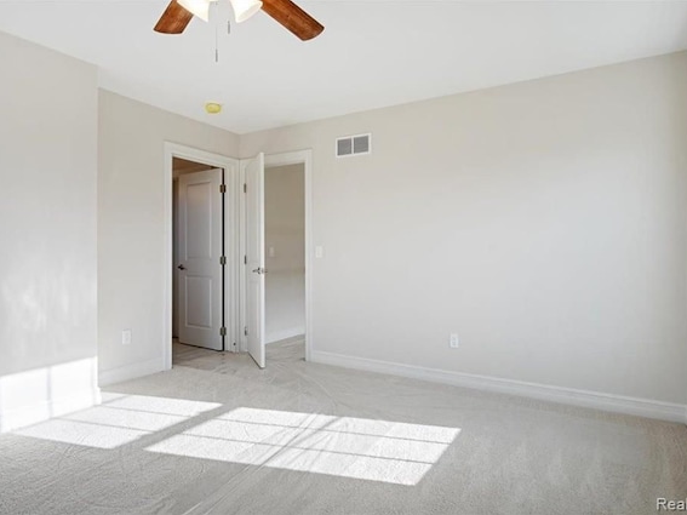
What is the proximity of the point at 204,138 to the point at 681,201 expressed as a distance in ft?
13.6

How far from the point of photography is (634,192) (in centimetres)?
299

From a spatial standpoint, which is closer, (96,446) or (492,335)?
(96,446)

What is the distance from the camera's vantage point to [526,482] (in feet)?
6.96

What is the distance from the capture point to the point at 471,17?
2.50 metres

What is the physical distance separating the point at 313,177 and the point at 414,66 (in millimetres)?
1647

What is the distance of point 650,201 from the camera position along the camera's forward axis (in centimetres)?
294

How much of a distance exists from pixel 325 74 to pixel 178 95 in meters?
1.35

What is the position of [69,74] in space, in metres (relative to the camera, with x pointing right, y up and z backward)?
(-1.93, 1.29, -3.07)

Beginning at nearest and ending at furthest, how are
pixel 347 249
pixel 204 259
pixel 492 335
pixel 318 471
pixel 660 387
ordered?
1. pixel 318 471
2. pixel 660 387
3. pixel 492 335
4. pixel 347 249
5. pixel 204 259

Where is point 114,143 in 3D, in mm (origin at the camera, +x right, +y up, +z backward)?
(-1945, 967, -3700)

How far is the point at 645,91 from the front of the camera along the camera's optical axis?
2958mm

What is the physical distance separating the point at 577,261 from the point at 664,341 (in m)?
0.74

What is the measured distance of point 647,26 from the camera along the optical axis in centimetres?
256

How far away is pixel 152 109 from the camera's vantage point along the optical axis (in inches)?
158

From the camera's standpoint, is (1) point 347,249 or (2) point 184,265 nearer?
(1) point 347,249

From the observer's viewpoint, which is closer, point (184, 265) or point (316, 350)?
point (316, 350)

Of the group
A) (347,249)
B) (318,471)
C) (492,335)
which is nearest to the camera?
(318,471)

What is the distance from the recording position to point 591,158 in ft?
10.2

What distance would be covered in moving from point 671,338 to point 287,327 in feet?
13.6

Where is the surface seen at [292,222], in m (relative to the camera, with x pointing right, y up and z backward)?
(-0.69, 0.47, -5.87)

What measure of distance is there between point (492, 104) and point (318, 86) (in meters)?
1.42

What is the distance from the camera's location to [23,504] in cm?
195
